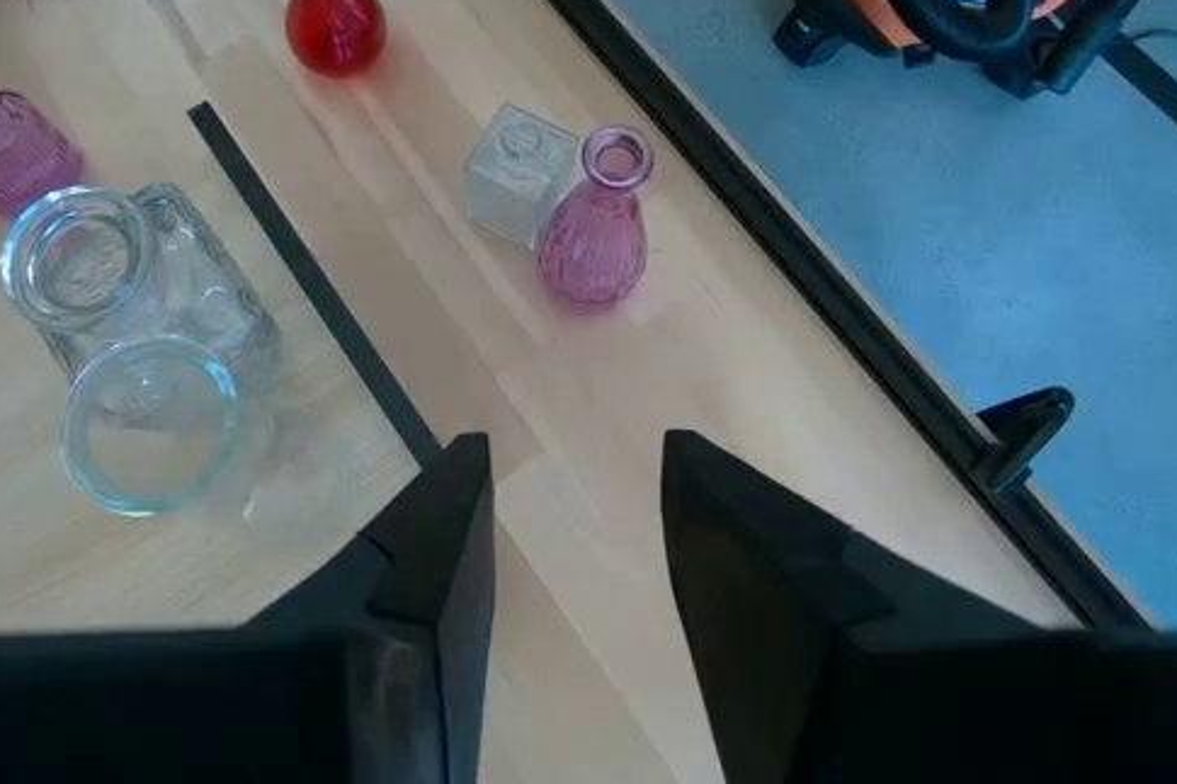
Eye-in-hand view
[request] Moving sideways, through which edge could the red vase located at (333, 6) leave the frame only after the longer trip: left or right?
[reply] right
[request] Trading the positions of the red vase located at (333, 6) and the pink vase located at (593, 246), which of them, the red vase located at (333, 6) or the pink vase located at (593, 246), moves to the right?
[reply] the red vase
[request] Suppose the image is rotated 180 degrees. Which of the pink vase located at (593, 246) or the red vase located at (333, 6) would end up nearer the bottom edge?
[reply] the red vase
